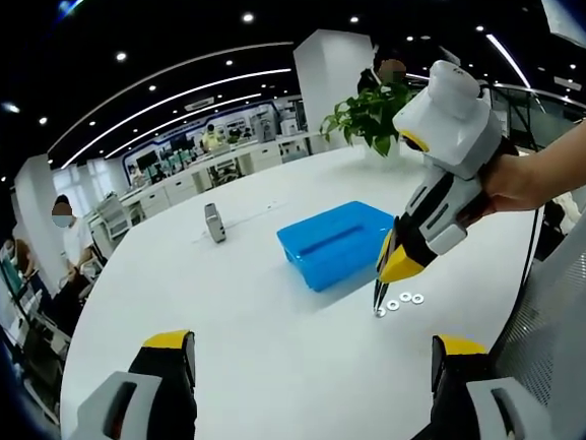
Of the counter @ (234, 324) and the spot at pixel (429, 316), which one is farther from the camera?
The counter @ (234, 324)

Of the spot at pixel (341, 289) and the spot at pixel (381, 194), which one is farther from the camera?
The spot at pixel (381, 194)

Of the spot at pixel (446, 272) and the spot at pixel (425, 365), which one is farther from the camera?
The spot at pixel (446, 272)

Of the spot at pixel (398, 355) and the spot at pixel (209, 347), which one is farther from the camera?
The spot at pixel (209, 347)

how far is the spot at pixel (398, 355) from the counter @ (234, 324) in real life
Give it in centimetres.
About 21.2 centimetres

Not the pixel distance, the real one: how far is the spot at pixel (381, 194) from the spot at pixel (425, 365)? Give it in centimetres.
About 44.7 centimetres

Between the spot at pixel (341, 289) and the spot at pixel (209, 347), what's the distance? Give it in centimetres.
About 20.0 centimetres

